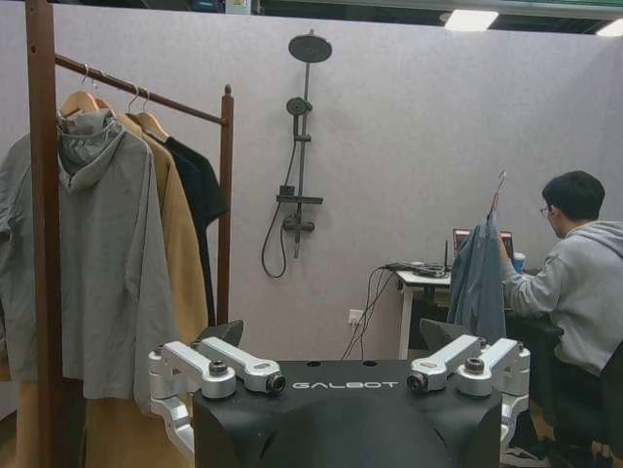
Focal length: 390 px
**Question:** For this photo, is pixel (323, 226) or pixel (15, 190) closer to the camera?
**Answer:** Pixel (15, 190)

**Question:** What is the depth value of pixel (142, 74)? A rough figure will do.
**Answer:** 2.3 meters

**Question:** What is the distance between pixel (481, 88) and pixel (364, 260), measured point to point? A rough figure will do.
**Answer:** 1.3 meters

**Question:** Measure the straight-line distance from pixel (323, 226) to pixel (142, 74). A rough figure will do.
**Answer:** 1.4 meters

